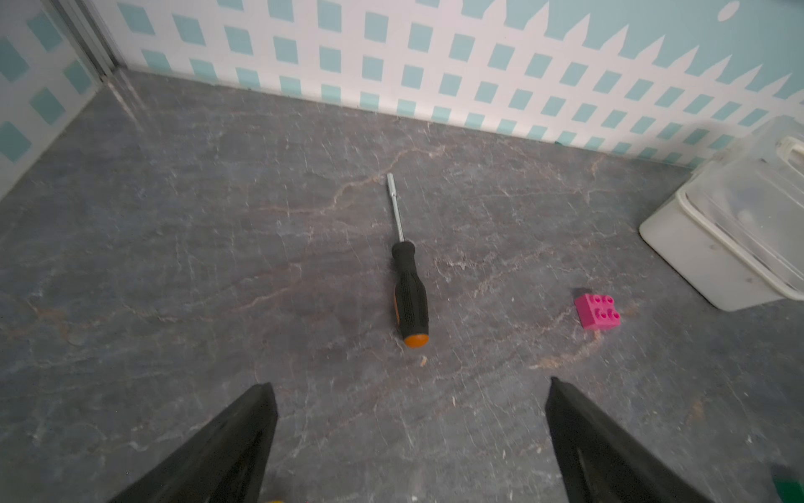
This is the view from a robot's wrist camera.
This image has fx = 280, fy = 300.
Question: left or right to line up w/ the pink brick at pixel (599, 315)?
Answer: right

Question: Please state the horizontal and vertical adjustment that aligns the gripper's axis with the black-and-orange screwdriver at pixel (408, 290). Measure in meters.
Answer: 0.003 right / 0.062 down

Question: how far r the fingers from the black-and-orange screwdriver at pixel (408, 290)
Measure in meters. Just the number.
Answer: 0.161

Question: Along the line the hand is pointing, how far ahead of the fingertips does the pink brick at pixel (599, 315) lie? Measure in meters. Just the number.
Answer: 0.168

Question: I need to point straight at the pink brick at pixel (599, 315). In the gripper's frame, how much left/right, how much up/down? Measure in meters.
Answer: 0.202 right / 0.105 down

